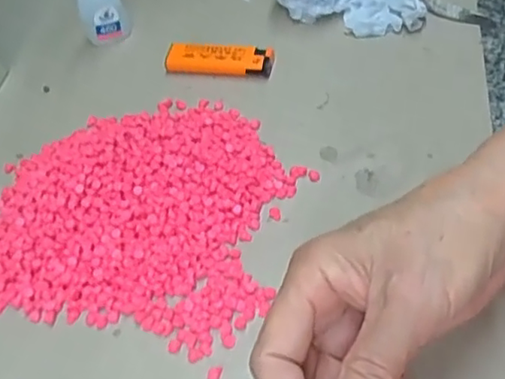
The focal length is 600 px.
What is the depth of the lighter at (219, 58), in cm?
44.7
